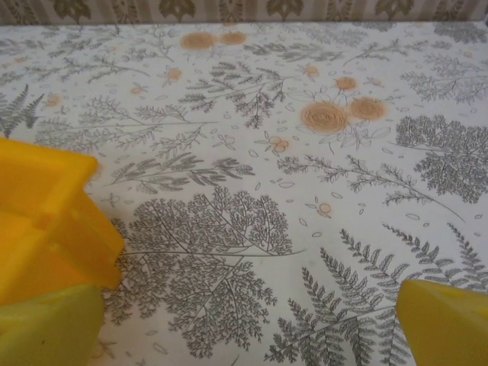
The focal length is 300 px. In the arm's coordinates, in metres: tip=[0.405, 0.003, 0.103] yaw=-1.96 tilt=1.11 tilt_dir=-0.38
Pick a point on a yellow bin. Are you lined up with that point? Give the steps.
Yellow bin: at (59, 244)
Where the gripper would land if lowered straight down: (252, 344)
Offset right in the image ~ -0.077 m
Offset up in the image ~ 0.027 m
Image right, in the arm's axes = (cos(yaw), sin(yaw)) = (cos(-1.96), sin(-1.96)) = (-0.379, -0.925)
Image up, in the arm's axes = (-sin(yaw), cos(yaw)) = (0.925, -0.379)
Move = offset right * image right + offset up * image up = -0.077 * (-0.379, -0.925) + 0.027 * (0.925, -0.379) = (0.054, 0.061) m
New position = tip + move = (0.405, 0.003) + (0.054, 0.061) = (0.459, 0.064) m
Length of the move = sqrt(0.054**2 + 0.061**2) = 0.081 m
Lined up (within 0.02 m)? 0.081 >= 0.02, so no
